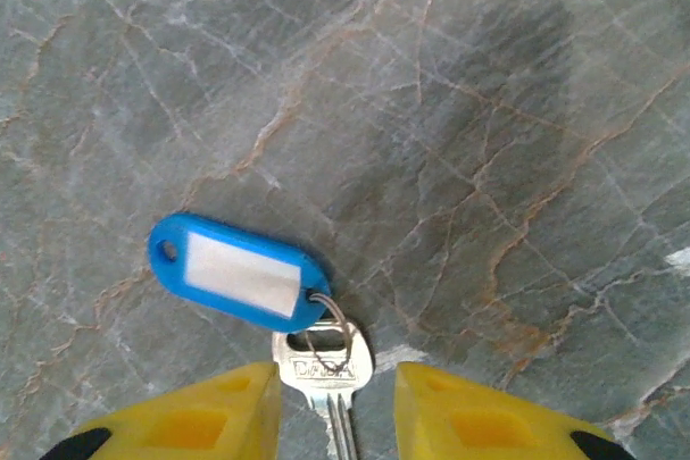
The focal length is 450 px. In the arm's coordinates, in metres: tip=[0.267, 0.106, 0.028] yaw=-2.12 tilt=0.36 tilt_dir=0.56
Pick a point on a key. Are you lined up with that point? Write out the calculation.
Key: at (331, 384)
Spot straight below the gripper: (356, 350)
Gap right in the image ≈ -0.006 m
Gap up in the image ≈ -0.011 m
Image right, in the arm's axes = (cos(yaw), sin(yaw)) = (cos(-2.12), sin(-2.12)) = (-0.522, -0.853)
Image up, in the arm's axes = (-sin(yaw), cos(yaw)) = (0.853, -0.522)
Move = gap right × image right + gap up × image up = -0.006 × (-0.522, -0.853) + (-0.011) × (0.853, -0.522) = (-0.006, 0.011) m
New position = tip + move = (0.267, 0.106) + (-0.006, 0.011) = (0.261, 0.117) m
Distance to move = √((-0.006)² + 0.011²) = 0.013 m
Lined up (within 0.02 m)? 0.013 < 0.02, so yes
